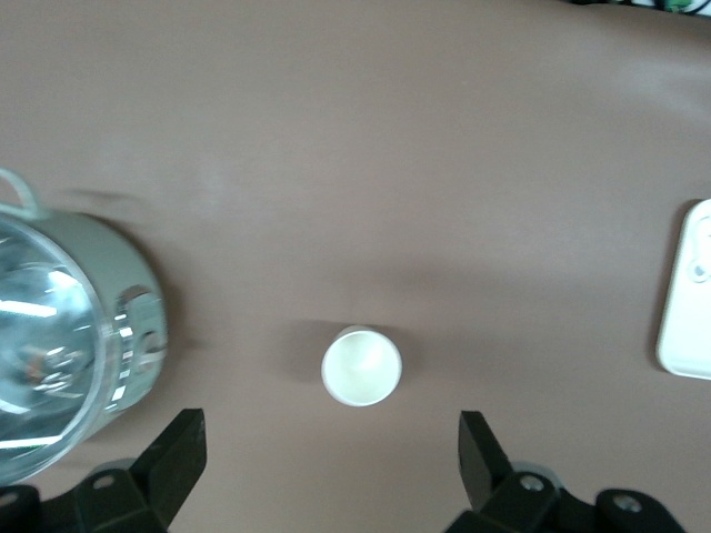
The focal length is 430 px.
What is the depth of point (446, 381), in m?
0.525
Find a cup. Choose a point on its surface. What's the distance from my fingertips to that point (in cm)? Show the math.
Where the fingertips would meet: pixel (332, 433), depth ≈ 16.4 cm
Cup: pixel (361, 366), depth ≈ 44.6 cm
Forward = object depth − fingertip depth = 44.6 − 16.4 = 28.2 cm
Right of the fingertips ≈ 1.3 cm
Down from the fingertips ≈ 3.7 cm
Straight-line distance = √(forward² + right² + down²) = √(28.2² + 1.3² + 3.7²) = 28.5 cm
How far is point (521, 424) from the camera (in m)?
0.536
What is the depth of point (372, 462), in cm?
52.8
